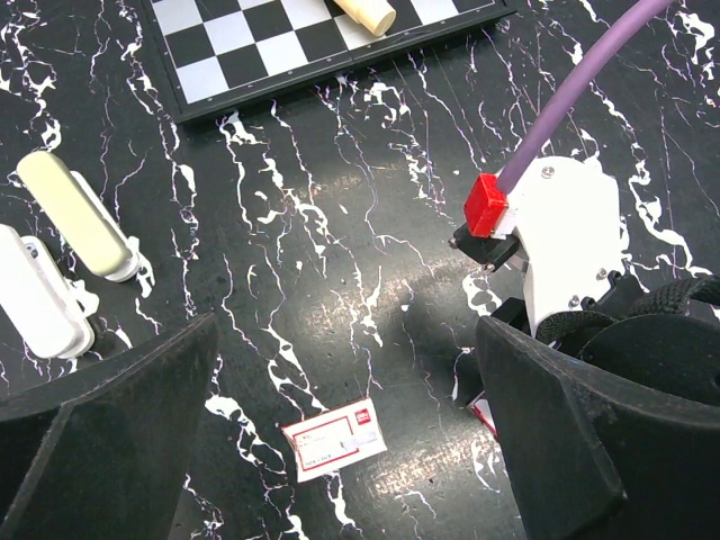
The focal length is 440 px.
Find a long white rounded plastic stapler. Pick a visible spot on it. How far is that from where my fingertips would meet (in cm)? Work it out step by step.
Where the fingertips would meet: at (346, 327), depth ≈ 14.9 cm
Long white rounded plastic stapler: at (63, 194), depth ≈ 31.4 cm
Forward = object depth − fingertip depth = 31.4 − 14.9 = 16.5 cm
Right of the fingertips ≈ -20.6 cm
Down from the fingertips ≈ -7.5 cm
Distance = √(forward² + right² + down²) = √(16.5² + (-20.6)² + (-7.5)²) = 27.4 cm
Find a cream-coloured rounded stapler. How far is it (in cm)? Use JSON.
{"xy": [376, 16], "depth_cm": 35.8}
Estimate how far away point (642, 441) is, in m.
0.07
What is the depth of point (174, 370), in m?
0.11
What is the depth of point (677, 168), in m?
0.38
